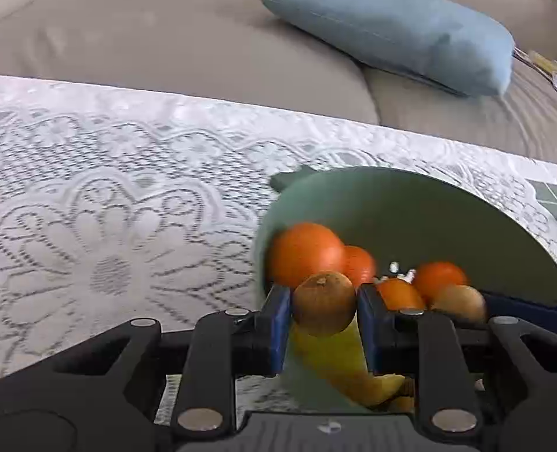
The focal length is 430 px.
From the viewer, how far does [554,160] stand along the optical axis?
61.2 centimetres

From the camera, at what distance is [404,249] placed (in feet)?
1.028

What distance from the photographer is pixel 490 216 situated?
280 mm

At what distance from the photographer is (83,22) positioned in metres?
0.613

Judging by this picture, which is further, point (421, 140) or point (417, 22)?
point (417, 22)

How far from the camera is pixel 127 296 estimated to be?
0.272 metres

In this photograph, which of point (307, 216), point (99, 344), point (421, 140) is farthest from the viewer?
point (421, 140)

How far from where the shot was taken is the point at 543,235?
1.358ft

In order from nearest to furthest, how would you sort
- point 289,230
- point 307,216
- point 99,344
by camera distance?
point 99,344 < point 289,230 < point 307,216

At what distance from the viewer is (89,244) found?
0.297m

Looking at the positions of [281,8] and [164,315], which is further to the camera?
[281,8]

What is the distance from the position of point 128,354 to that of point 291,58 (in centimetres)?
63.3

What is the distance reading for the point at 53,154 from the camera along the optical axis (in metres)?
0.367

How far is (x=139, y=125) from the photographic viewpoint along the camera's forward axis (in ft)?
1.402

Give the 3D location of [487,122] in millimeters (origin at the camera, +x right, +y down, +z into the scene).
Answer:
(337, -165, 630)

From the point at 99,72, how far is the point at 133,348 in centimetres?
52.9

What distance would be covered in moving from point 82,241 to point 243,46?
0.456m

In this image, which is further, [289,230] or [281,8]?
[281,8]

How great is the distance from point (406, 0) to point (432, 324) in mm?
733

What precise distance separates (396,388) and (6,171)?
1.173 feet

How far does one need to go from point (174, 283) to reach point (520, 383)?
9.82 inches

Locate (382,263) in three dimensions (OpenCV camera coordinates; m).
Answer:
(0.078, 0.029, 0.320)

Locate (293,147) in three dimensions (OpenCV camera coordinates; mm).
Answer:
(15, -81, 447)
